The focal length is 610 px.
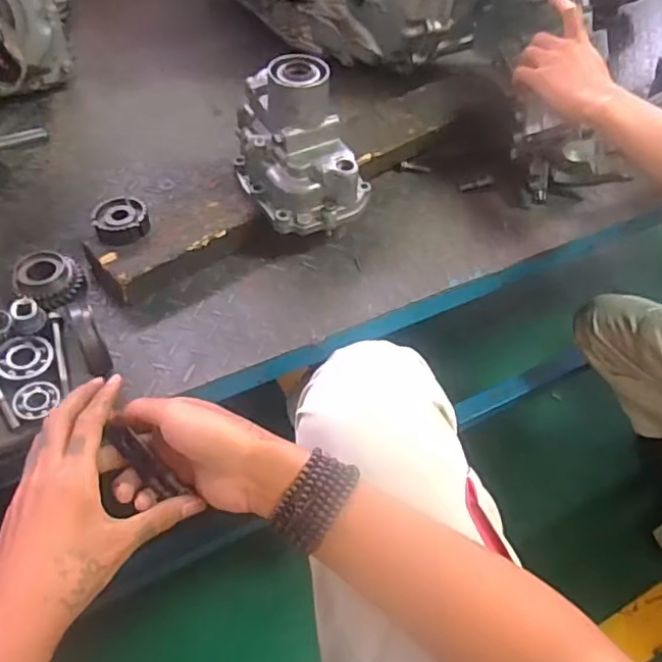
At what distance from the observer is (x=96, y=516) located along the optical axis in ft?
1.345

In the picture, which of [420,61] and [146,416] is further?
[420,61]

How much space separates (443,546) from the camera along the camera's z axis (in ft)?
1.373

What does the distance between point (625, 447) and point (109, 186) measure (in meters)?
1.137

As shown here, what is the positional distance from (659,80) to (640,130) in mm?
349

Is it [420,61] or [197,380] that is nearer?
[197,380]

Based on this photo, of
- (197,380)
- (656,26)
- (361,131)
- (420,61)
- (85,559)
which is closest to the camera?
(85,559)

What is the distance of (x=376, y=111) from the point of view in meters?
0.828

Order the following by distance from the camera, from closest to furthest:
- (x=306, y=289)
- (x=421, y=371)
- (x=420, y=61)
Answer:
(x=421, y=371) < (x=306, y=289) < (x=420, y=61)

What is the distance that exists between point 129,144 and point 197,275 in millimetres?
303

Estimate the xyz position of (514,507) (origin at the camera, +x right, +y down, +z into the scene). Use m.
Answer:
(0.367, 0.353, 1.229)

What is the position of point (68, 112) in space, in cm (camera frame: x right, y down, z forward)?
(-38.2, -31.8, 87.1)

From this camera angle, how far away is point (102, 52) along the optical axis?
100.6 cm

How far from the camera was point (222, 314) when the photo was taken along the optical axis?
65.5 centimetres

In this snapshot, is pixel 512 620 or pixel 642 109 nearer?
pixel 512 620

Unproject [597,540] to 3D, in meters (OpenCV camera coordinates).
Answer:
(0.521, 0.409, 1.208)

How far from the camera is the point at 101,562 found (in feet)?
1.315

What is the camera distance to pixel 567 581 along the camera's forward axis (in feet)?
3.862

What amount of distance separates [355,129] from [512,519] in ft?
2.744

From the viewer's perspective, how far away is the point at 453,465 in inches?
19.43

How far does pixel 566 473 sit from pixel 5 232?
43.76 inches

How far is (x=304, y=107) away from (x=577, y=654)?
0.530 metres

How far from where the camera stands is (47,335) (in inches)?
22.97
